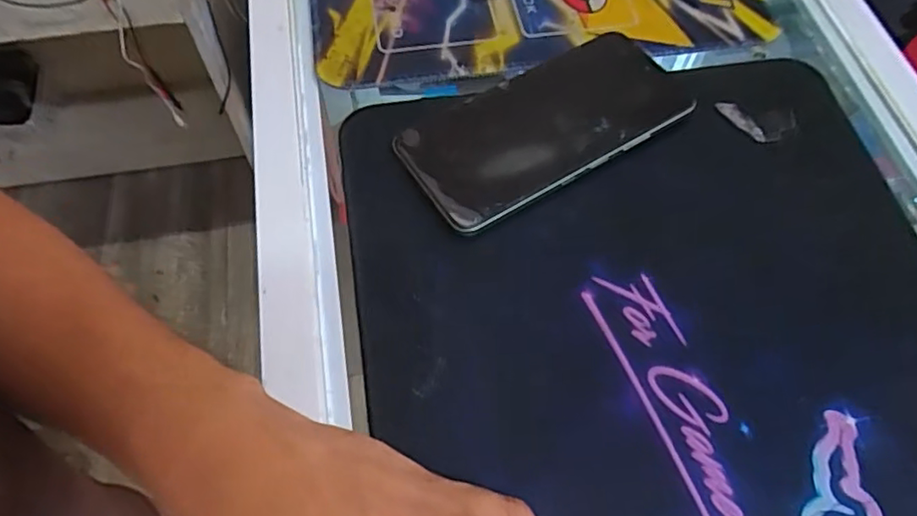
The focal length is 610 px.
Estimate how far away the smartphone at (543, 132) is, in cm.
34.7
